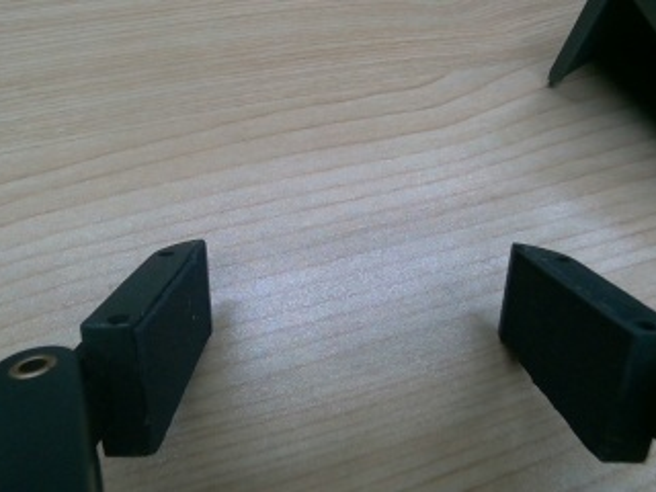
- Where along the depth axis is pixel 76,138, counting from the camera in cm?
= 13.2
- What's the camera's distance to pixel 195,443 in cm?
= 9.3
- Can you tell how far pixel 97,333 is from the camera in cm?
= 6.1
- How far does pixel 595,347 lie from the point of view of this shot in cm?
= 6.6
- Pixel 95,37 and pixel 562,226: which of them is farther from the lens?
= pixel 95,37
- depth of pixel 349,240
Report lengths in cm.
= 11.9
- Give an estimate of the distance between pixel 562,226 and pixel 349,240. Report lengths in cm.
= 5.9
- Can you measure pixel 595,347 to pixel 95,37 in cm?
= 17.6
